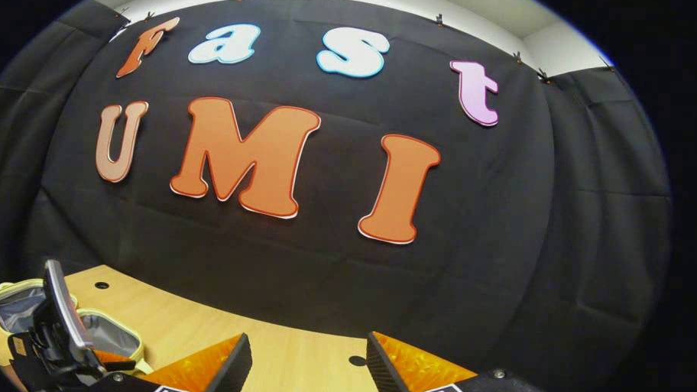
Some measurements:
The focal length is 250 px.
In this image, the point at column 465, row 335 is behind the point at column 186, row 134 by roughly 104 millimeters.
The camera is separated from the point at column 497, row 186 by 629 millimeters.
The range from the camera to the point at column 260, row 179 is 572 millimeters.
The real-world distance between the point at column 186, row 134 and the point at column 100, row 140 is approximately 353 millimeters.
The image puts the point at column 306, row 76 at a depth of 577 millimeters.
